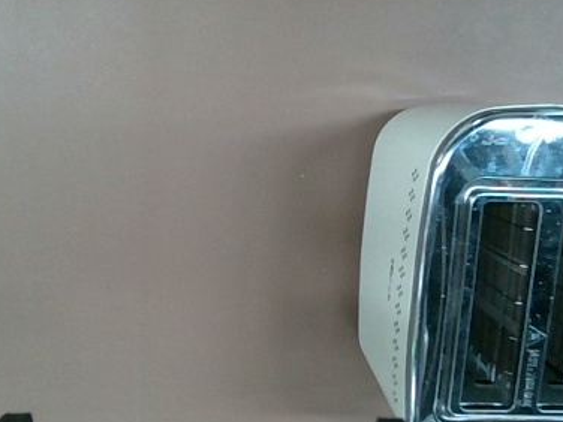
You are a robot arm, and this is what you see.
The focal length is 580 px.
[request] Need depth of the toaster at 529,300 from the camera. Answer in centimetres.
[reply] Roughly 37.2 centimeters.
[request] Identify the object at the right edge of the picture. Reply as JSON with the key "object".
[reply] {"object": "toaster"}
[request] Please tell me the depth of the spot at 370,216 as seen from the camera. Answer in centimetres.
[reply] Roughly 49.7 centimeters.
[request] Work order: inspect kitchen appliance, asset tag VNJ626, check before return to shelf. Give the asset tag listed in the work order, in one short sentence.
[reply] The asset tag is VNJ626.
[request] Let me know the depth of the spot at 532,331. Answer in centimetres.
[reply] Roughly 37.5 centimeters.
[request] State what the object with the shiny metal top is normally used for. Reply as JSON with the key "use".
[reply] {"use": "browning slices of bread"}
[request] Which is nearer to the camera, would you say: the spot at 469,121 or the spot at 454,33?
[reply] The spot at 469,121.
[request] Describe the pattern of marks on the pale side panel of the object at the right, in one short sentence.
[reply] A line of small, dark, paired marks runs along the pale panel.
